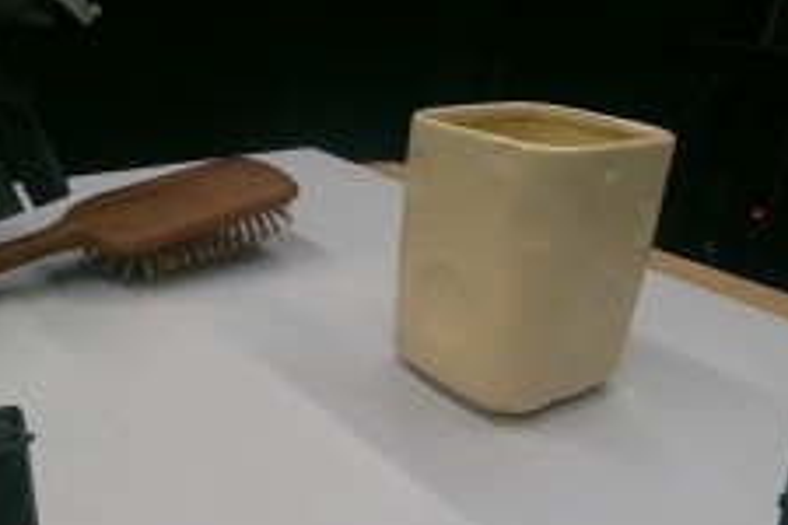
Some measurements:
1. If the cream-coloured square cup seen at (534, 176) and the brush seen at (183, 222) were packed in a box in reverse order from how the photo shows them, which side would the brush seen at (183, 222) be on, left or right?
right
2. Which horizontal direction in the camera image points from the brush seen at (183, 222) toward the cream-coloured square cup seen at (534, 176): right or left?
right
